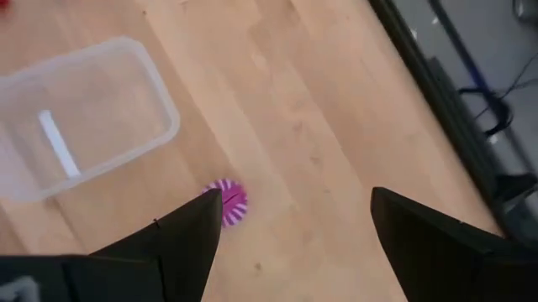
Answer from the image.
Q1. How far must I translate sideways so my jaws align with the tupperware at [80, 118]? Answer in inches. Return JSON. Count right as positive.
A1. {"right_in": -9.1}

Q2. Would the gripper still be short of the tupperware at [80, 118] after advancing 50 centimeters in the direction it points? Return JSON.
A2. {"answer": false}

